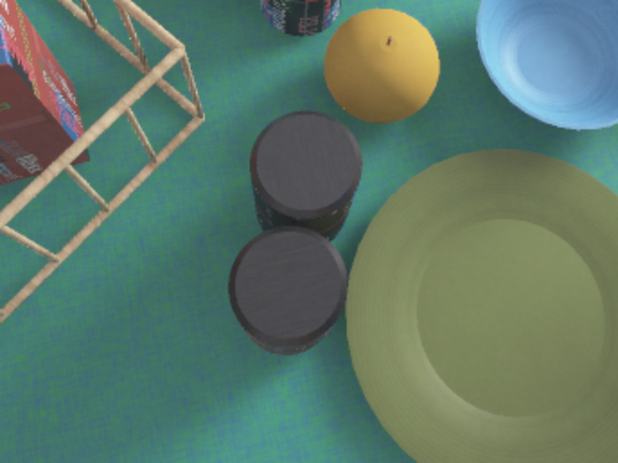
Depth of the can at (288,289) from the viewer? approx. 43.5 cm
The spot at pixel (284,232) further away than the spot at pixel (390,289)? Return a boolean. false
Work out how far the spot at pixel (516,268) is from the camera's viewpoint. approx. 56.1 cm
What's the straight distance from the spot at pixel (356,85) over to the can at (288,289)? approx. 16.2 cm
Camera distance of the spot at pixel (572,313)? approx. 55.6 cm
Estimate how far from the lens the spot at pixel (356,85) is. approx. 52.1 cm
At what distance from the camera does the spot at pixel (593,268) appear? approx. 56.1 cm
